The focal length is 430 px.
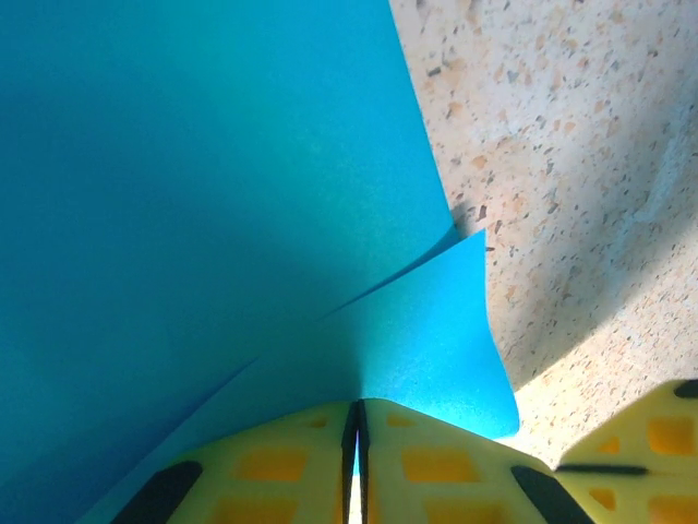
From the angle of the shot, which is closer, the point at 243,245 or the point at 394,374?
the point at 243,245

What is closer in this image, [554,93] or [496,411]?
[554,93]

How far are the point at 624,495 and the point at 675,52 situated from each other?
103 mm

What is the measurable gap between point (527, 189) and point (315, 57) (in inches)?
2.23

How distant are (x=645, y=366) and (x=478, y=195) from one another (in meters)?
0.173

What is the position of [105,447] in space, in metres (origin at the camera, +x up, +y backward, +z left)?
(-0.028, -0.064, 0.037)

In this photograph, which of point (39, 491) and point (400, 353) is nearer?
point (39, 491)

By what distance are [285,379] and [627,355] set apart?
0.165 meters

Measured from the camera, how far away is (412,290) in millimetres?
84

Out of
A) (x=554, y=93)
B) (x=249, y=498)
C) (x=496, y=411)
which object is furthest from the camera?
(x=496, y=411)

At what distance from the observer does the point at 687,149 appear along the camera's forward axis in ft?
0.396

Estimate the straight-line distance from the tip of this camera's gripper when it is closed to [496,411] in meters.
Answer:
0.057

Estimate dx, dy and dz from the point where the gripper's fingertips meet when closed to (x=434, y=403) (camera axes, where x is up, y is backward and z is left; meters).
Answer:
(-0.002, -0.015, -0.021)

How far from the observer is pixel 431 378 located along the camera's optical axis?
0.333 ft

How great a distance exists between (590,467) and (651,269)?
0.078m

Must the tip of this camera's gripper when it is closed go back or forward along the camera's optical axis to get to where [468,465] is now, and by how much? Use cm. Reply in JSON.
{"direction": "back", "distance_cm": 3.1}

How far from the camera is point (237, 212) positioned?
5.9 centimetres

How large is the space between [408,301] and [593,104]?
0.058 metres

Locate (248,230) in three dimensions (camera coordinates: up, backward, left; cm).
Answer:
(0.4, -6.1, 1.4)

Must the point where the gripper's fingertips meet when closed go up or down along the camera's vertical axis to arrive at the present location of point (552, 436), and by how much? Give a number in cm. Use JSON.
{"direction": "down", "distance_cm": 3.8}

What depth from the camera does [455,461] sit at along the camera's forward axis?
0.065m

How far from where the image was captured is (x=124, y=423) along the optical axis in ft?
0.209

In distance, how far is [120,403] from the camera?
0.203 ft

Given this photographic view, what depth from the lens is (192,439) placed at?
7.0 cm

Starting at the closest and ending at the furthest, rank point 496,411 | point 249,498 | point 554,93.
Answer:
1. point 249,498
2. point 554,93
3. point 496,411

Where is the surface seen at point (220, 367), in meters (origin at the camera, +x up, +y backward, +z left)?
(-0.017, -0.068, 0.021)

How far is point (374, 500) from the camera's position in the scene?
5.4cm
